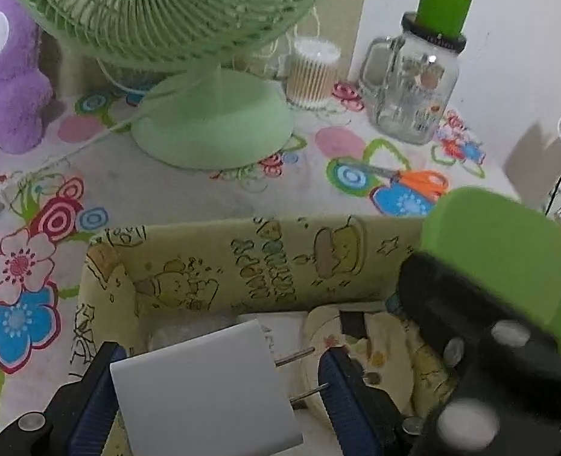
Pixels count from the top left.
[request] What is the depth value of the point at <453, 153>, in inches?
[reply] 16.5
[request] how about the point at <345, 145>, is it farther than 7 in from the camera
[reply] yes
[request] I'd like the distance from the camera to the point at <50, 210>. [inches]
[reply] 11.4
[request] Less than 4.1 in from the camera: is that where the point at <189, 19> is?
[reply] no
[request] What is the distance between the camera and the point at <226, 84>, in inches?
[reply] 15.6
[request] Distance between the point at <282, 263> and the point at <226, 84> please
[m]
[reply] 0.270
